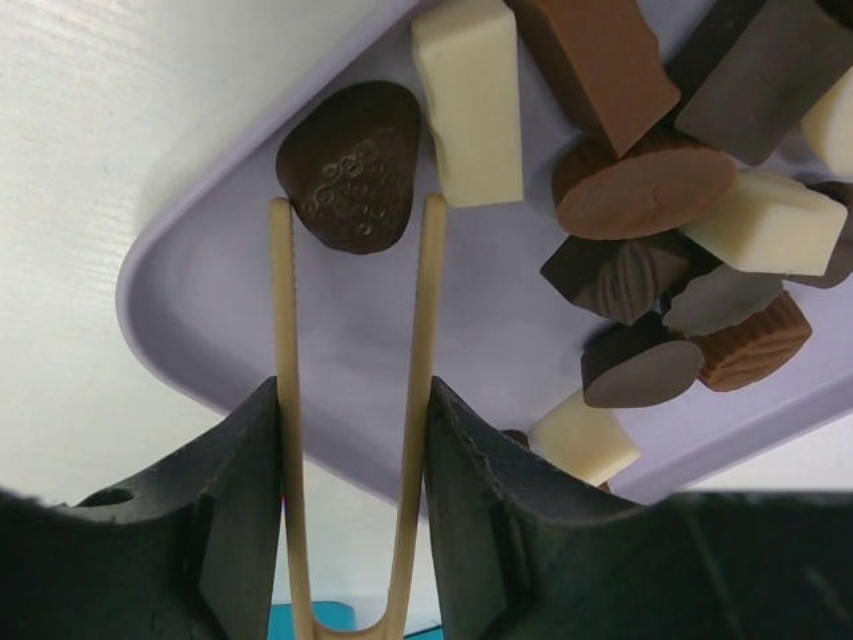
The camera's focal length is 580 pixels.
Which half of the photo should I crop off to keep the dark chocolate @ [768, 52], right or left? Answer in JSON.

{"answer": "left"}

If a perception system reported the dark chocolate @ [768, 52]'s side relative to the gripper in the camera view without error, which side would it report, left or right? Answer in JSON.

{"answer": "right"}

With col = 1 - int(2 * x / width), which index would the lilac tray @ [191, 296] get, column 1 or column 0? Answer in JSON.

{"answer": "column 1"}

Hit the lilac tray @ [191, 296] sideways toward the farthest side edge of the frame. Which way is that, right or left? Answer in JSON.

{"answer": "right"}

